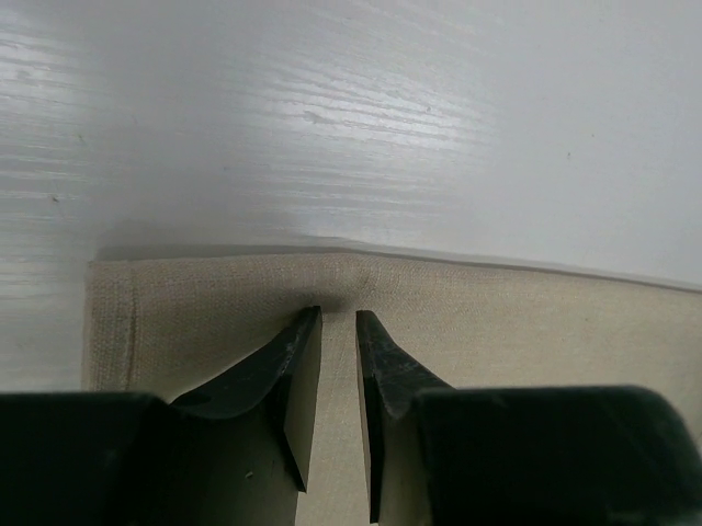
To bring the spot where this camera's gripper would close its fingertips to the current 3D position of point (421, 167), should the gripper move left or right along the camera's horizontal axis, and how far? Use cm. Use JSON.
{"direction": "right", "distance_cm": 2.9}

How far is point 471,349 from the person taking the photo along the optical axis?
0.641ft

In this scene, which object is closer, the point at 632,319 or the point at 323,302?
the point at 323,302

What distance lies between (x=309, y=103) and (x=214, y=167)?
32 millimetres

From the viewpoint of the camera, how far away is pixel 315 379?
130 millimetres

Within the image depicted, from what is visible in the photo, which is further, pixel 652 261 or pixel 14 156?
pixel 652 261

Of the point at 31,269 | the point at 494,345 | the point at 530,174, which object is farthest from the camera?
the point at 494,345

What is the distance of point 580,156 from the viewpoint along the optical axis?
177 millimetres

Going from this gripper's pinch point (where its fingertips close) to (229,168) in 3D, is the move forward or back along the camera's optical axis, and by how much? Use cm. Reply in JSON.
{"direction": "back", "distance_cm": 2.9}

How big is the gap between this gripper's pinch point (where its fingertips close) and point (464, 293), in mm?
59

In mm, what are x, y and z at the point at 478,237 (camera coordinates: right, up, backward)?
(50, 13, -172)

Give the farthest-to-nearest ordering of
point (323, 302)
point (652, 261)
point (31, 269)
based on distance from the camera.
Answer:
point (652, 261) > point (323, 302) > point (31, 269)

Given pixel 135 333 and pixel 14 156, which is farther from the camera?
pixel 135 333

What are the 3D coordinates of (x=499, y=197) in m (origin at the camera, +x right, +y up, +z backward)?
(0.057, 0.028, -0.168)

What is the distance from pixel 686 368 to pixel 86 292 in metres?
0.34

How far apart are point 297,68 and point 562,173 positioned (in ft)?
0.39

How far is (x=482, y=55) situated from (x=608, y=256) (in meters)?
0.13

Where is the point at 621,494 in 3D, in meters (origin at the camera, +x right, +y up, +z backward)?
(0.018, -0.016, -0.029)

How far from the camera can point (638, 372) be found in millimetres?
263

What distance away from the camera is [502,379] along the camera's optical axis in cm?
21.5

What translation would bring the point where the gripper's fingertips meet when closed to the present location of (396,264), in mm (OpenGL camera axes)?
(21, 18, -7)

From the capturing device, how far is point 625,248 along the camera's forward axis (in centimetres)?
21.8

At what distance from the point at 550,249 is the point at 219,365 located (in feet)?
0.49

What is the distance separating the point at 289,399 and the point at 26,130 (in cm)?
8.7

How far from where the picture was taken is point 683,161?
20.9 cm

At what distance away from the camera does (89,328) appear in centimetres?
11.8

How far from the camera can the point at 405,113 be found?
0.446 feet
